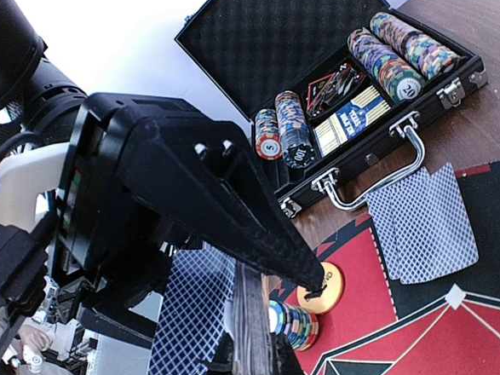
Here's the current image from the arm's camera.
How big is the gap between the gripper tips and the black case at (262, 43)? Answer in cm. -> 44.0 cm
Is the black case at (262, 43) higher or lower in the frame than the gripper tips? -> higher
